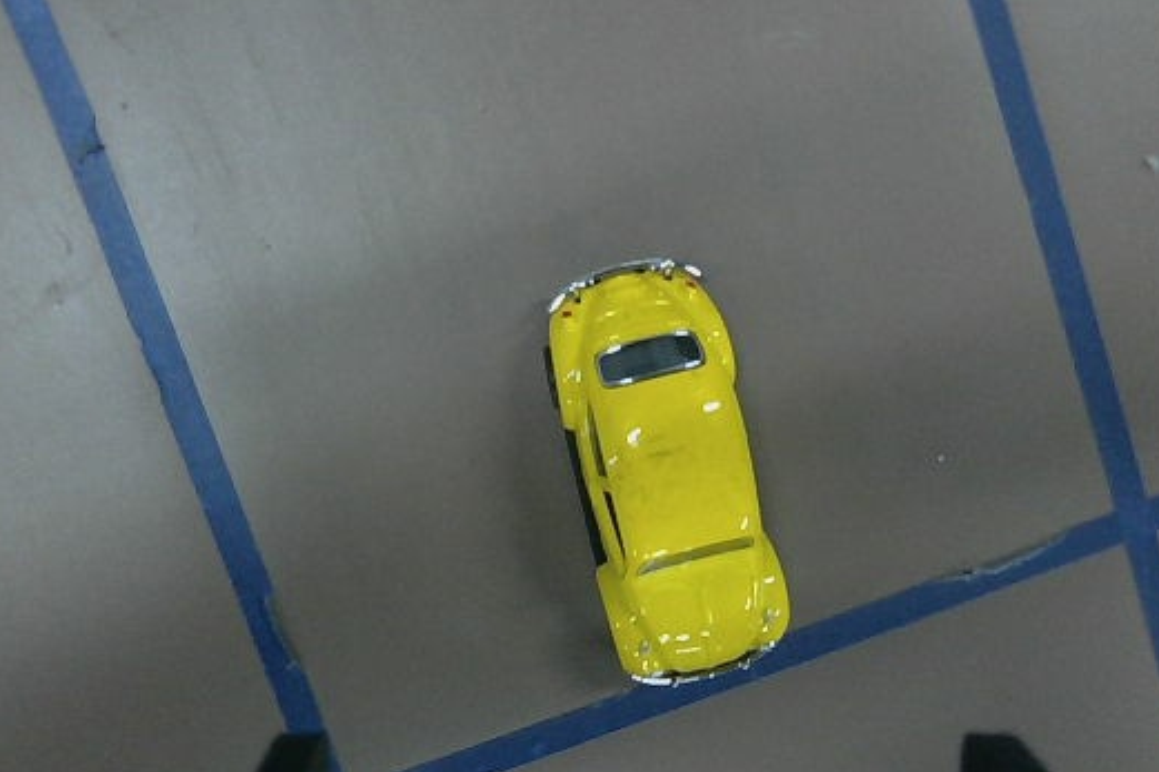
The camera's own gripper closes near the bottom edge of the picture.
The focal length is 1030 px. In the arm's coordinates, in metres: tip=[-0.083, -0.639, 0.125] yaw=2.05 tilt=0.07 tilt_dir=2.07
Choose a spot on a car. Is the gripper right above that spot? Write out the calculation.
Car: pixel (641, 363)
Going straight down, the gripper lands at: (568, 552)
Offset right in the image ≈ 0.016 m
Offset up in the image ≈ 0.055 m
Image right, in the arm's axes = (cos(yaw), sin(yaw)) = (cos(2.05), sin(2.05)) = (-0.461, 0.887)
Image up, in the arm's axes = (-sin(yaw), cos(yaw)) = (-0.887, -0.461)
Move = offset right × image right + offset up × image up = 0.016 × (-0.461, 0.887) + 0.055 × (-0.887, -0.461) = (-0.056, -0.011) m
New position = tip + move = (-0.083, -0.639) + (-0.056, -0.011) = (-0.139, -0.650) m
Length of the move = √((-0.056)² + (-0.011)²) = 0.057 m
Lined up (within 0.02 m)? 0.057 ≥ 0.02, so no
